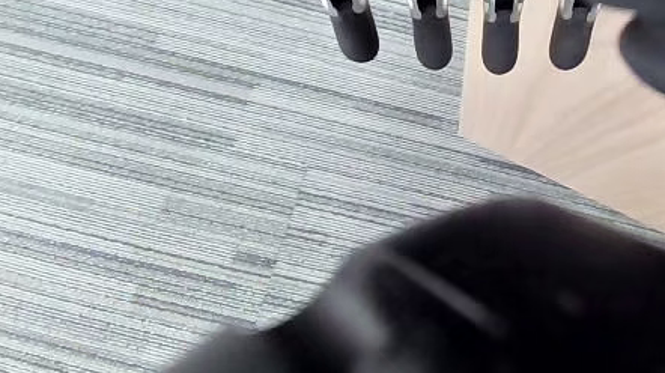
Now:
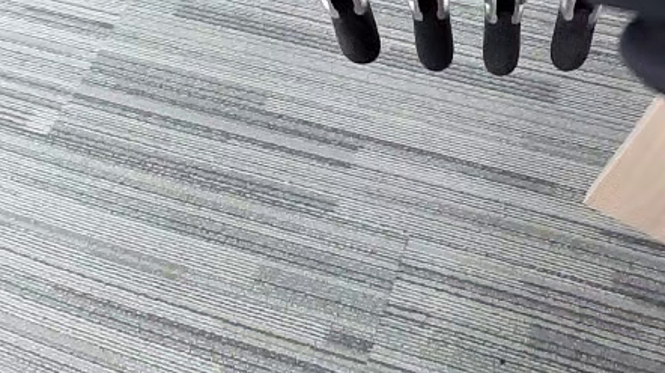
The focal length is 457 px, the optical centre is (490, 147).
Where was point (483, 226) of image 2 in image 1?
[376, 157]
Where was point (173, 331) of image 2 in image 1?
[87, 257]
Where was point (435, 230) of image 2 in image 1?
[332, 162]
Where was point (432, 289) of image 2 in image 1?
[330, 213]
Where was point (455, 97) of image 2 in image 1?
hidden
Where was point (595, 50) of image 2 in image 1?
out of view
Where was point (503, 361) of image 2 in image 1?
hidden
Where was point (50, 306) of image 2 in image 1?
out of view
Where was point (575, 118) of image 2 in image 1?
[463, 56]
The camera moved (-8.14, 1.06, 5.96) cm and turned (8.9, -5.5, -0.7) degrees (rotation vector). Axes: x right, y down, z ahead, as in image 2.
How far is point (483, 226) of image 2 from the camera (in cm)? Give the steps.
Match in image 1: (376, 157)
Lens distortion: small
With the camera's turn undone = (376, 157) rotated by (-8.9, 5.5, 0.7) degrees = (420, 227)
Shift in x = 420 - 483 = -63 px
Pixels from centre = 420 - 490 = -70 px
Depth = (focal length · move right - pixels from centre · move ahead) / shift = (457 · (-8.14) - (-70) · 5.96) / (-63) = (-3719.98 - (-417.2)) / (-63) = -3302.78 / (-63) = 52.4 cm
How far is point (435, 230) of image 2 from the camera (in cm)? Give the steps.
Match in image 1: (332, 162)
Lens distortion: small
With the camera's turn undone = (332, 162) rotated by (-8.9, 5.5, 0.7) degrees = (377, 231)
Shift in x = 377 - 435 = -58 px
Pixels from centre = 377 - 490 = -113 px
Depth = (focal length · move right - pixels from centre · move ahead) / shift = (457 · (-8.14) - (-113) · 5.96) / (-58) = (-3719.98 - (-673.48)) / (-58) = -3046.5 / (-58) = 52.5 cm
